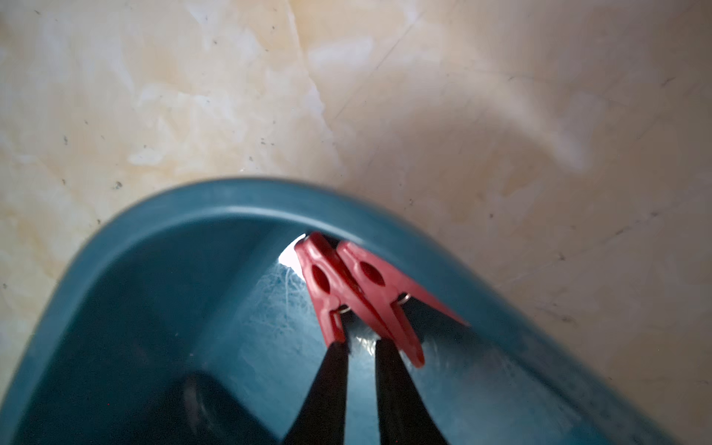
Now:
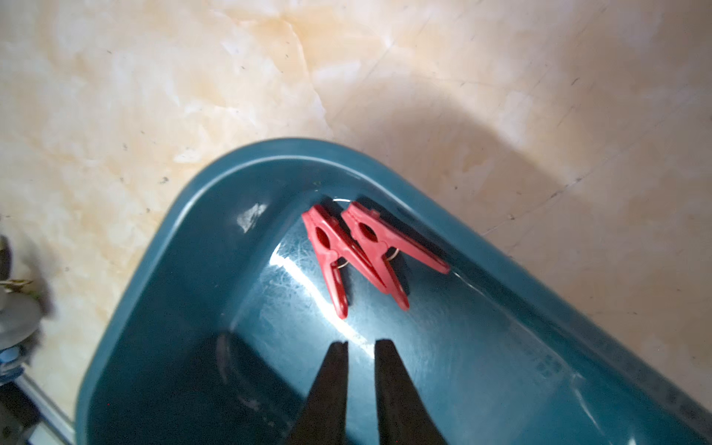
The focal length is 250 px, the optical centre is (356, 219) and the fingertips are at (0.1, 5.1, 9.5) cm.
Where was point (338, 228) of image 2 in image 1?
[340, 267]
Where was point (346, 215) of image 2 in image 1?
[345, 252]
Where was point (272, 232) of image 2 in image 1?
[256, 258]
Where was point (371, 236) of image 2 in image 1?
[377, 278]
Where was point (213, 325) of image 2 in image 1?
[181, 366]
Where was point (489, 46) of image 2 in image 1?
[553, 26]
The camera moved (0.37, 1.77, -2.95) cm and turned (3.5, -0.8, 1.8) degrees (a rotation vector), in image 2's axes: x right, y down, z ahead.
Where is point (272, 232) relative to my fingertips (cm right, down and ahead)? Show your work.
Match in image 1: (256, 258)
Lens distortion: small
Without the rotation = (256, 258) rotated by (-3.5, 0.8, -1.8) degrees = (260, 277)
Shift in y = 277 - 232 = 45 px
Pixels from centre = 277 - 219 = 58 px
Depth = (focal length * move down - pixels from centre * move ahead) / shift = (250 * 1.77 - 58 * (-2.95)) / 45 = (442.5 - (-171.1)) / 45 = 613.6 / 45 = 13.6 cm
Right of the camera = (x - centre x) * depth / focal length = (272 - 356) * 13.6 / 250 = -4.6 cm
Down from the camera = (y - centre y) * depth / focal length = (232 - 219) * 13.6 / 250 = 0.7 cm
Offset = (right, down, depth) - fingertips = (-4.6, 0.7, 13.6) - (0.1, 5.1, 9.5) = (-4.7, -4.4, 4.1) cm
Between the fingers? no
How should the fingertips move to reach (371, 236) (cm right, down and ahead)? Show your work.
Match in image 1: (377, 278)
Lens distortion: small
Without the rotation = (377, 278) rotated by (-3.5, 0.8, -1.8) degrees = (383, 294)
Shift in y = 294 - 236 = 58 px
Pixels from centre = 294 - 219 = 75 px
Depth = (focal length * move down - pixels from centre * move ahead) / shift = (250 * 1.77 - 75 * (-2.95)) / 58 = (442.5 - (-221.25)) / 58 = 663.75 / 58 = 11.4 cm
Right of the camera = (x - centre x) * depth / focal length = (371 - 356) * 11.4 / 250 = 0.7 cm
Down from the camera = (y - centre y) * depth / focal length = (236 - 219) * 11.4 / 250 = 0.8 cm
Offset = (right, down, depth) - fingertips = (0.7, 0.8, 11.4) - (0.1, 5.1, 9.5) = (0.6, -4.3, 1.9) cm
Between the fingers? no
